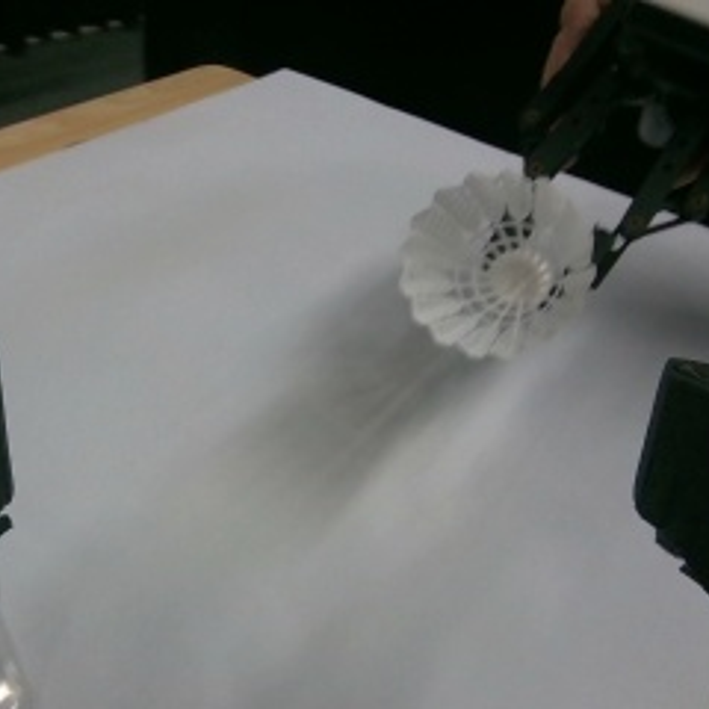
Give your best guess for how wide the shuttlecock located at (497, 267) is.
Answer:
0.072 meters wide.
